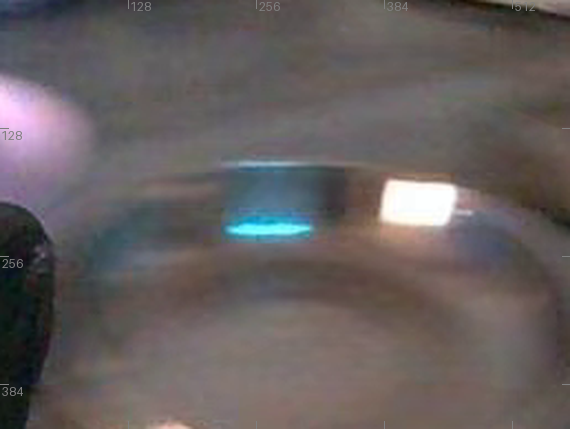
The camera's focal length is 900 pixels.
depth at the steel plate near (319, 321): 0.263 m
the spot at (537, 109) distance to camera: 0.466 m
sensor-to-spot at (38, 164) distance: 0.250 m
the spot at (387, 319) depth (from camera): 0.264 m
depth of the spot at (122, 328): 0.245 m
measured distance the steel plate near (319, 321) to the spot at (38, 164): 0.091 m
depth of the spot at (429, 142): 0.418 m
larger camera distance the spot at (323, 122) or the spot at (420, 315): the spot at (323, 122)
